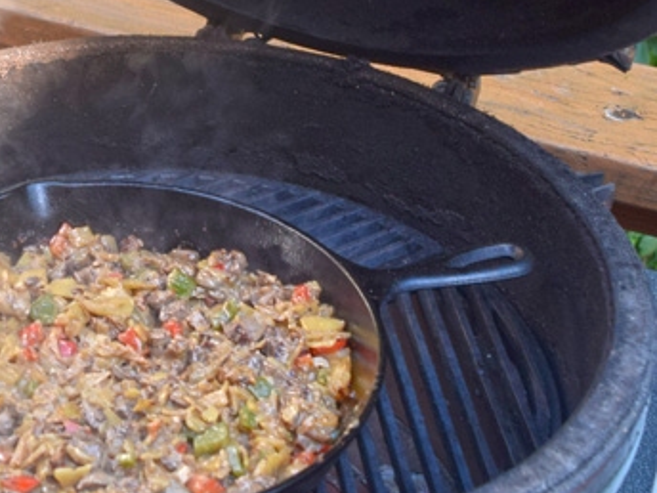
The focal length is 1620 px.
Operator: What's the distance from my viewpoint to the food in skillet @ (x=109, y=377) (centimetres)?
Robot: I'd say 92 cm.
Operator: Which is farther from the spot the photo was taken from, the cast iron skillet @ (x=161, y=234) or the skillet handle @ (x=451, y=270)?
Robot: That would be the cast iron skillet.
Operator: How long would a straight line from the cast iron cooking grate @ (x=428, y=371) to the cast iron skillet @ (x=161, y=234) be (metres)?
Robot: Just about 0.21 m.
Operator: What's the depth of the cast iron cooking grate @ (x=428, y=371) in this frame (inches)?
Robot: The depth is 37 in.
